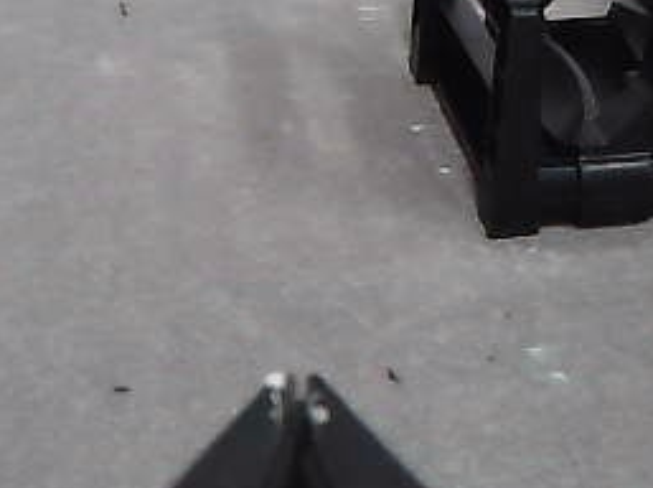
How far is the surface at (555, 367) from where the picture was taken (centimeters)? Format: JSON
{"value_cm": 31.8}
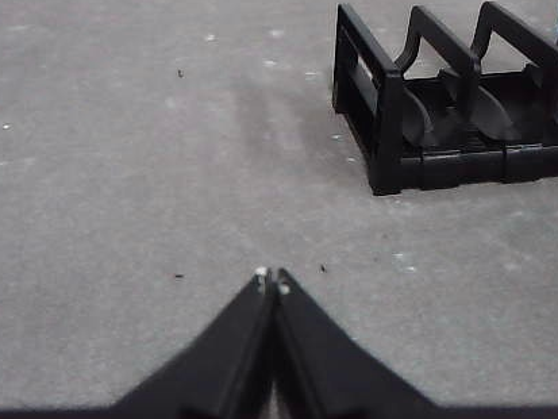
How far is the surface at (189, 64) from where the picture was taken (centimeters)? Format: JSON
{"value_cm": 51.9}
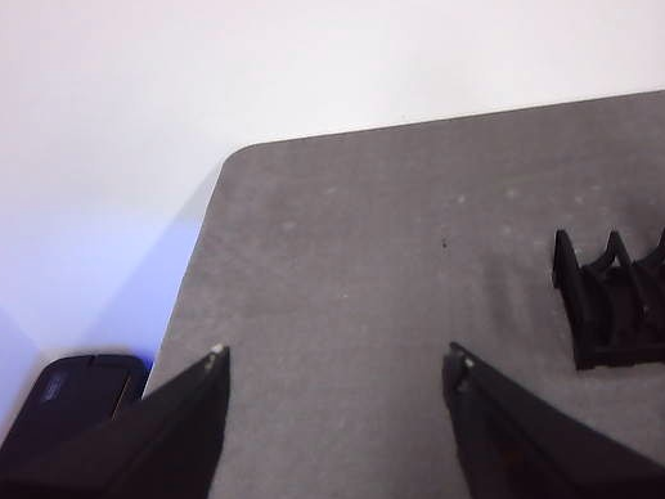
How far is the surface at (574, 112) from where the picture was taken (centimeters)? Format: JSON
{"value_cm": 86.3}
